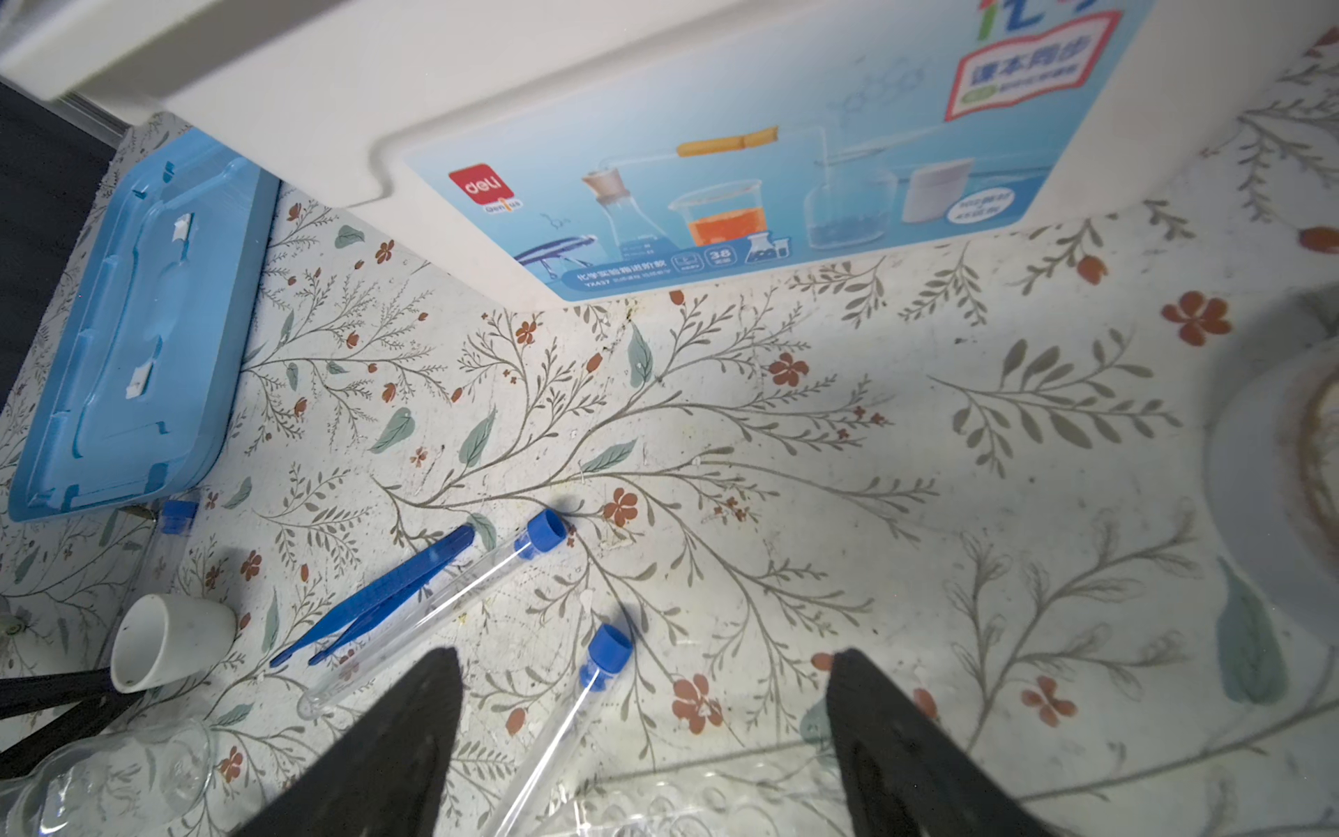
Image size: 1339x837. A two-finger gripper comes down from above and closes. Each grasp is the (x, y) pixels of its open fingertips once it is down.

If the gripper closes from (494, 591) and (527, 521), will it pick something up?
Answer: No

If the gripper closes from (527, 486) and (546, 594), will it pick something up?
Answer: Yes

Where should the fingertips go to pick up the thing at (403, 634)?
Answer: [[463, 544], [497, 631]]

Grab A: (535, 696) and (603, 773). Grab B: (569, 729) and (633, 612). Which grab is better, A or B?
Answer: B

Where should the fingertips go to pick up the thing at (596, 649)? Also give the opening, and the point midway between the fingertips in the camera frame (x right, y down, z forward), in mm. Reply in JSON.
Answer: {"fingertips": [[568, 639], [635, 709]], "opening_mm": 37, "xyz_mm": [-18, 99, 187]}

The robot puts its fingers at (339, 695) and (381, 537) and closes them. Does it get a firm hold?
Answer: Yes

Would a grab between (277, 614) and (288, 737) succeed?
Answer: No

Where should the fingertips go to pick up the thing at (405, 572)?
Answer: [[355, 583], [368, 651]]

